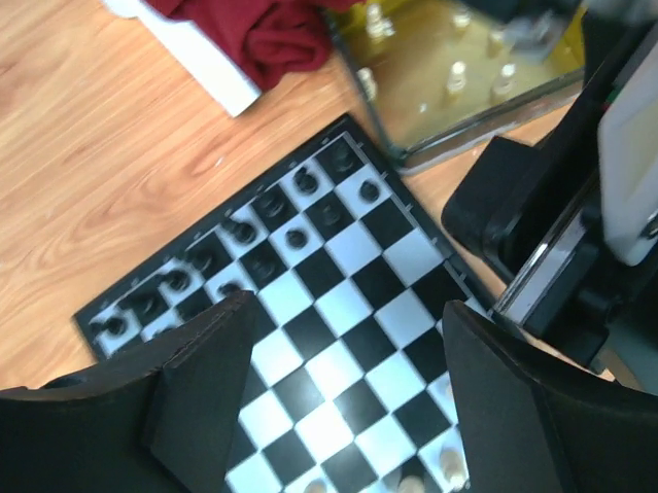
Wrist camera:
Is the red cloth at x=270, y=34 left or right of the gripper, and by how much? Left by 6.4 cm.
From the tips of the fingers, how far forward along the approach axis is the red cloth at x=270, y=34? 25.5 cm.
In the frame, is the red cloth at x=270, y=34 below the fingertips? No.
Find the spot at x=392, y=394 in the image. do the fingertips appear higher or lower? Higher.
